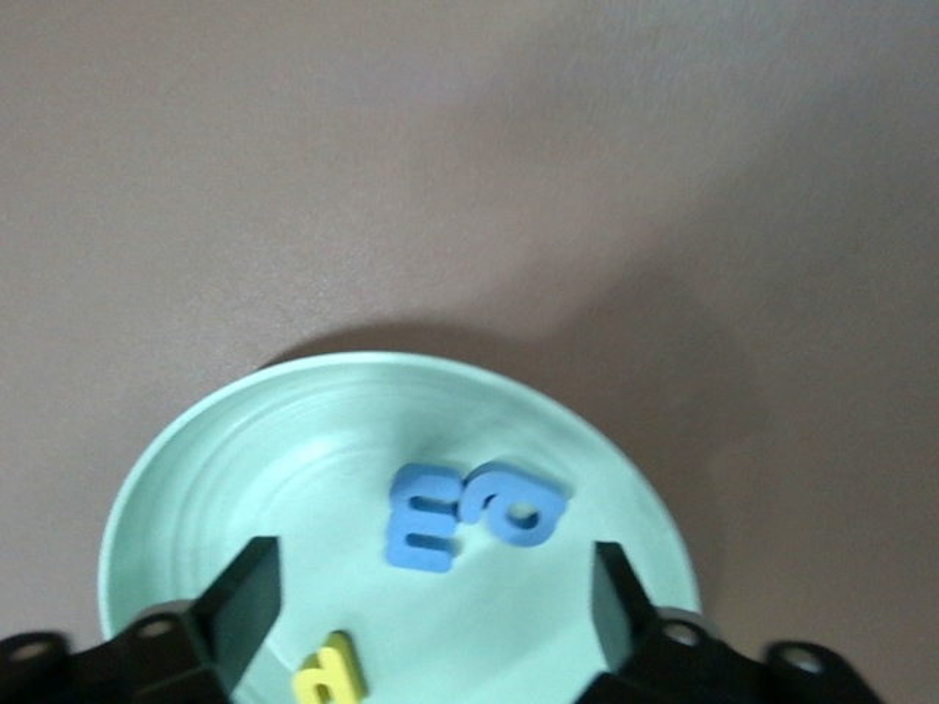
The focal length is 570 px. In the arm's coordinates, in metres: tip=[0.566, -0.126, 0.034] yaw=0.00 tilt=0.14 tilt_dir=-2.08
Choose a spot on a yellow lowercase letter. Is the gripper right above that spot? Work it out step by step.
Yellow lowercase letter: pixel (330, 676)
Going straight down, the gripper lands at: (450, 520)
Gap right in the image ≈ -0.047 m
Gap up in the image ≈ -0.066 m
Image right, in the arm's axes = (cos(yaw), sin(yaw)) = (cos(0.00), sin(0.00)) = (1.000, 0.000)
Image up, in the arm's axes = (-sin(yaw), cos(yaw)) = (0.000, 1.000)
Move = gap right × image right + gap up × image up = -0.047 × (1.000, 0.000) + (-0.066) × (0.000, 1.000) = (-0.047, -0.066) m
Goal = tip + move = (0.566, -0.126) + (-0.047, -0.066) = (0.519, -0.192) m
Distance to move = √((-0.047)² + (-0.066)²) = 0.081 m
Lined up (within 0.02 m)? 0.081 ≥ 0.02, so no
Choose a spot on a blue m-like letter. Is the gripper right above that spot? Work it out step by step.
Blue m-like letter: pixel (421, 517)
Going straight down, the gripper lands at: (450, 520)
Gap right in the image ≈ -0.009 m
Gap up in the image ≈ 0.001 m
Image right, in the arm's axes = (cos(yaw), sin(yaw)) = (cos(0.00), sin(0.00)) = (1.000, 0.000)
Image up, in the arm's axes = (-sin(yaw), cos(yaw)) = (0.000, 1.000)
Move = gap right × image right + gap up × image up = -0.009 × (1.000, 0.000) + 0.001 × (0.000, 1.000) = (-0.009, 0.001) m
Goal = tip + move = (0.566, -0.126) + (-0.009, 0.001) = (0.557, -0.125) m
Distance to move = √((-0.009)² + 0.001²) = 0.009 m
Lined up (within 0.02 m)? 0.009 < 0.02, so yes
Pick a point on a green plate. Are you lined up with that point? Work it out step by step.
Green plate: pixel (222, 456)
Going straight down, the gripper lands at: (450, 520)
Gap right in the image ≈ -0.078 m
Gap up in the image ≈ 0.022 m
Image right, in the arm's axes = (cos(yaw), sin(yaw)) = (cos(0.00), sin(0.00)) = (1.000, 0.000)
Image up, in the arm's axes = (-sin(yaw), cos(yaw)) = (0.000, 1.000)
Move = gap right × image right + gap up × image up = -0.078 × (1.000, 0.000) + 0.022 × (0.000, 1.000) = (-0.078, 0.022) m
Goal = tip + move = (0.566, -0.126) + (-0.078, 0.022) = (0.488, -0.104) m
Distance to move = √((-0.078)² + 0.022²) = 0.081 m
Lined up (within 0.02 m)? 0.081 ≥ 0.02, so no
